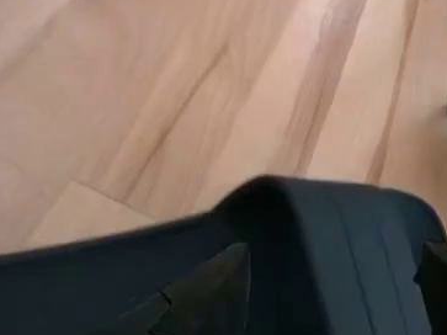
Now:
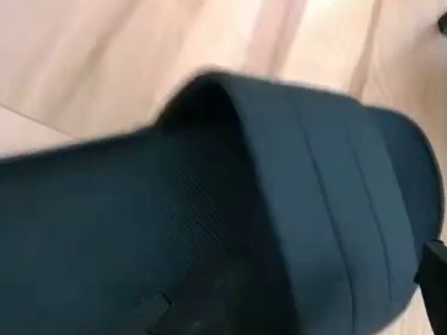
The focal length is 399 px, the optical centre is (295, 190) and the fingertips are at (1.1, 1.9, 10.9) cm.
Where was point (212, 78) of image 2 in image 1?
[268, 179]
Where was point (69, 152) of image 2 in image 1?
[144, 235]
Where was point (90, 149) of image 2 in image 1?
[162, 231]
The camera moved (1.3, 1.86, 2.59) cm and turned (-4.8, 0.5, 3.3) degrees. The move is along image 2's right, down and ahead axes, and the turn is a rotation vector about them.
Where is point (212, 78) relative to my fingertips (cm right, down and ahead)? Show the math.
Match in image 1: (268, 179)
Lens distortion: small
Corrected for the turn = (268, 179) rotated by (4.8, -0.5, -3.3) degrees = (263, 147)
Parallax in y = 147 - 78 = 69 px
Pixels from centre = 147 - 190 = -43 px
Depth = (focal length * move down - pixels from centre * move ahead) / parallax = (399 * 1.86 - (-43) * 2.59) / 69 = (742.14 - (-111.37)) / 69 = 853.51 / 69 = 12.4 cm
Right of the camera = (x - centre x) * depth / focal length = (212 - 295) * 12.4 / 399 = -2.6 cm
Down from the camera = (y - centre y) * depth / focal length = (78 - 190) * 12.4 / 399 = -3.5 cm
Offset = (right, down, depth) - fingertips = (-2.6, -3.5, 12.4) - (1.1, 1.9, 10.9) = (-3.7, -5.4, 1.5) cm
Would the fingertips close on that exact spot? no
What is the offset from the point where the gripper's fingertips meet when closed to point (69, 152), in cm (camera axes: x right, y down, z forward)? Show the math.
Match in image 1: (144, 235)
Lens distortion: small
Corrected for the turn = (144, 235) rotated by (4.8, -0.5, -3.3) degrees = (143, 210)
Parallax in x = 143 - 69 = 74 px
Pixels from centre = 143 - 295 = -152 px
Depth = (focal length * move right - pixels from centre * move ahead) / parallax = (399 * 1.3 - (-152) * 2.59) / 74 = (518.7 - (-393.68)) / 74 = 912.38 / 74 = 12.3 cm
Right of the camera = (x - centre x) * depth / focal length = (69 - 295) * 12.3 / 399 = -7.0 cm
Down from the camera = (y - centre y) * depth / focal length = (152 - 190) * 12.3 / 399 = -1.2 cm
Offset = (right, down, depth) - fingertips = (-7.0, -1.2, 12.3) - (1.1, 1.9, 10.9) = (-8.1, -3.1, 1.4) cm
Would the fingertips close on that exact spot? no
